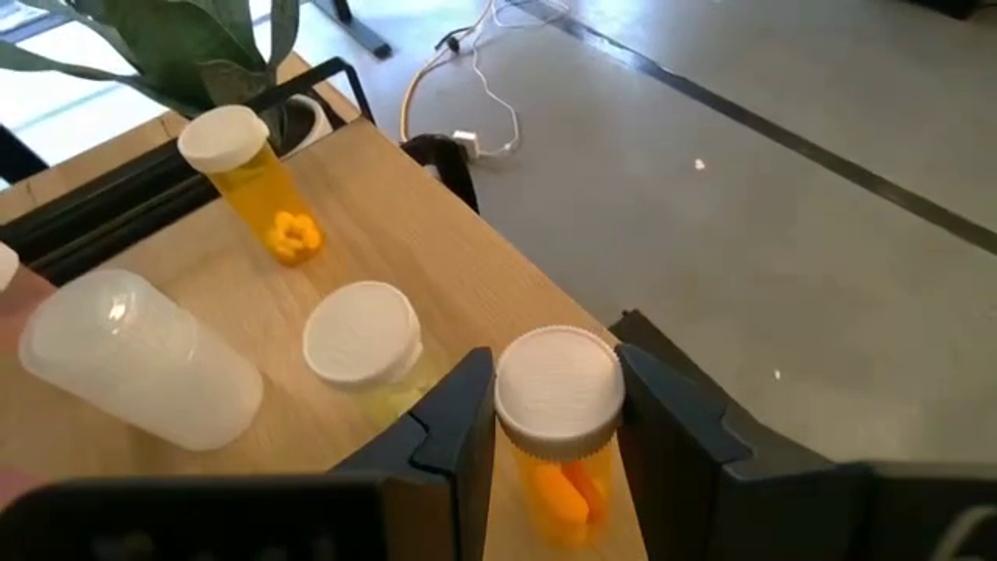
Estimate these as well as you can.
<question>For my depth test, please say which of the yellow bottle seen at 256,178 and the white-capped bottle seen at 362,337 is the farther object.</question>
<answer>the yellow bottle</answer>
<question>What's the range from the camera to the frosted white bottle seen at 134,366? A rough figure will do.</question>
<answer>5 in</answer>
<question>Can you estimate how long the frosted white bottle seen at 134,366 is? A rough figure will do.</question>
<answer>3 in</answer>
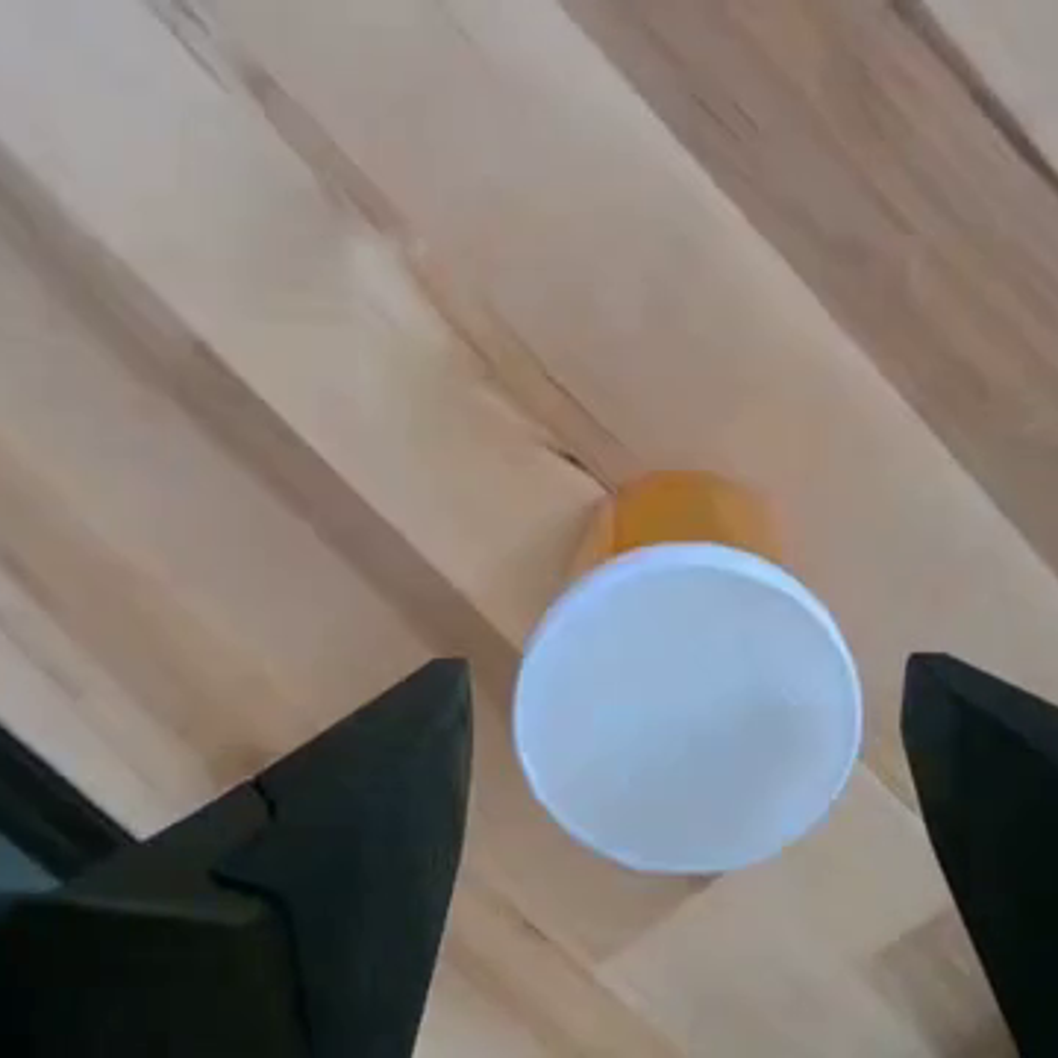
<question>What's the range from the camera to the orange medicine bottle? A rough figure will do.</question>
<answer>5 in</answer>
